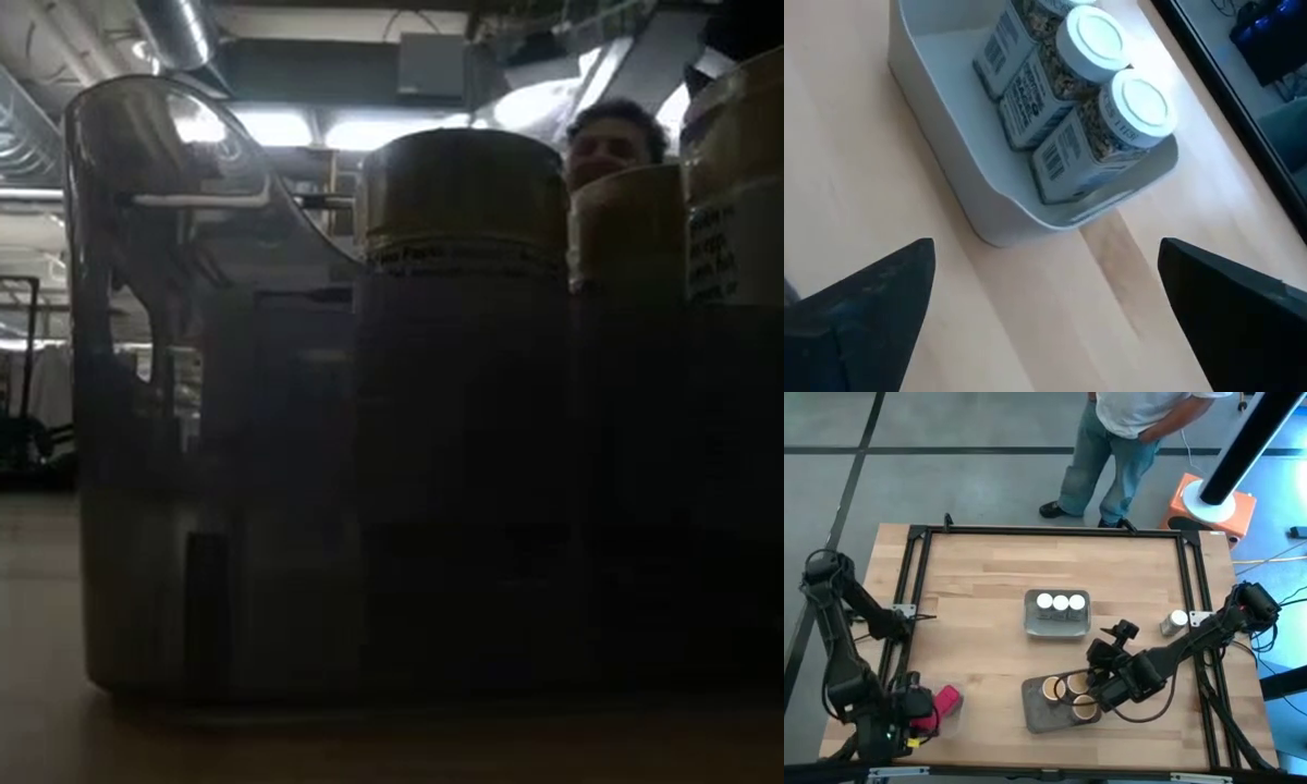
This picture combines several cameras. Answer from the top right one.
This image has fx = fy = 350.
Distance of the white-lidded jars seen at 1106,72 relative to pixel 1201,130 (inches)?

10.2

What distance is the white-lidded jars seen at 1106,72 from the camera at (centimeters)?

19.7

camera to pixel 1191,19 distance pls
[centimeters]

47.3

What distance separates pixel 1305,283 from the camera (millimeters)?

402

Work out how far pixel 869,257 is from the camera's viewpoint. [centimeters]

20.7

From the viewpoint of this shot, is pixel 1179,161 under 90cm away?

Yes

